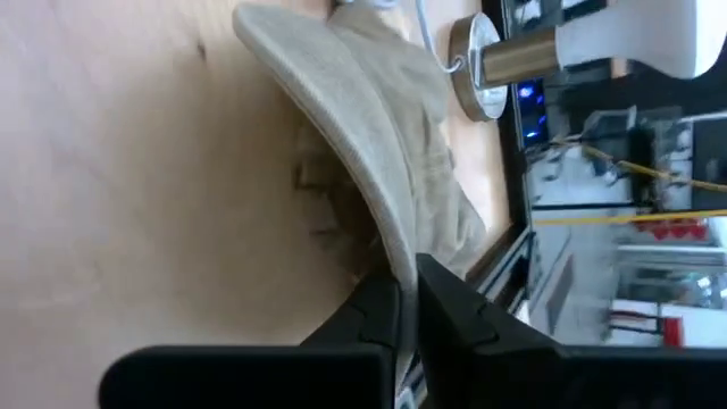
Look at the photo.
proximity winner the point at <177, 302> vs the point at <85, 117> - The point at <85, 117>
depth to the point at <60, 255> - 4.8 inches
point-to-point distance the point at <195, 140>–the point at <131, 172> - 1.2 inches
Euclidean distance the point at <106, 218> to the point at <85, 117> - 1.4 inches
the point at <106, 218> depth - 5.2 inches
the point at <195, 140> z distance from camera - 6.3 inches
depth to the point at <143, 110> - 5.7 inches
